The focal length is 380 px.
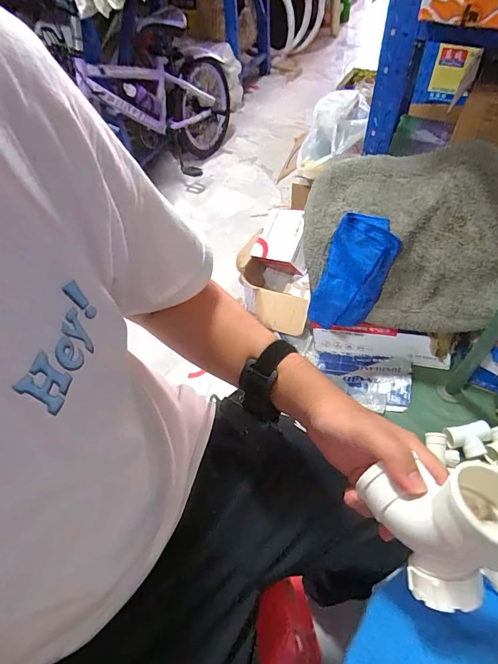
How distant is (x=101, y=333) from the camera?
0.264 metres

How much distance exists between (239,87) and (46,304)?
2.394 metres

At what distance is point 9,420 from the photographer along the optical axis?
213 mm

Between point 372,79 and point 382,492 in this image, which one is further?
point 372,79

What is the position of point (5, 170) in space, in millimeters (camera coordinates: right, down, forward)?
(-109, -72, 186)

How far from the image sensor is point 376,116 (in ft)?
3.508

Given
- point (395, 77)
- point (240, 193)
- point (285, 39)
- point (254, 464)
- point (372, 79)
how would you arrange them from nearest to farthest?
1. point (254, 464)
2. point (395, 77)
3. point (240, 193)
4. point (372, 79)
5. point (285, 39)

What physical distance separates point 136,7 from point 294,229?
0.995 metres

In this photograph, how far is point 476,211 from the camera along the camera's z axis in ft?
2.852

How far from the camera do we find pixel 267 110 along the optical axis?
2305 millimetres

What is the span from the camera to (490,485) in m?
0.229

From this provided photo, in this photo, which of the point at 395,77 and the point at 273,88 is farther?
the point at 273,88

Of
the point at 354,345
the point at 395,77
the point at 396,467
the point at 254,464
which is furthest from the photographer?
the point at 354,345

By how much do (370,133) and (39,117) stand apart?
1.084m

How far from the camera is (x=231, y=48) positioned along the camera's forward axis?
2.086 metres

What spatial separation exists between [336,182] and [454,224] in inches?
12.18

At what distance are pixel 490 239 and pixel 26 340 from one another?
0.974 metres

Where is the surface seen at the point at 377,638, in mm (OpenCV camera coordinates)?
(98, 232, 263)

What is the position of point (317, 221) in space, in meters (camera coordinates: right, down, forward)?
(0.177, -0.275, 0.983)

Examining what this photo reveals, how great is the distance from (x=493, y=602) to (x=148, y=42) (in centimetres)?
192.4

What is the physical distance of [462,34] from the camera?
0.811 m

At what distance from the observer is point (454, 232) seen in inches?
35.17

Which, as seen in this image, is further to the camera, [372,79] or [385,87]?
[372,79]
